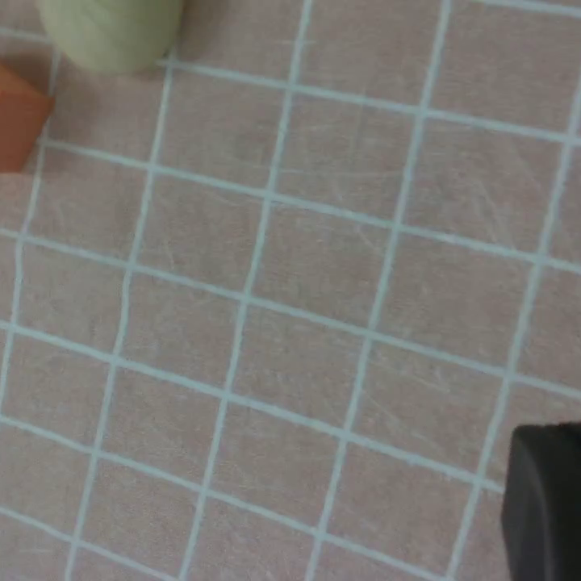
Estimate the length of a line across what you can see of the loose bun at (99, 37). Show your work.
Real size ≈ 4.6 cm
Endpoints: (48, 37), (177, 37)
Apparent size = 177 − 48 = 129 px
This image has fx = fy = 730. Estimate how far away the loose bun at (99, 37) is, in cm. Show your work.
Depth = focal length × real size / apparent size = 730 × 4.6 / 129 = 26.0 cm
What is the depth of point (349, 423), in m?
0.27
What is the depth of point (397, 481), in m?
0.27
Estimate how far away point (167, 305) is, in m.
0.29
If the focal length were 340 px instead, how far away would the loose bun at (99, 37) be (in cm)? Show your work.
Depth = focal length × real size / apparent size = 340 × 4.6 / 129 = 12.1 cm
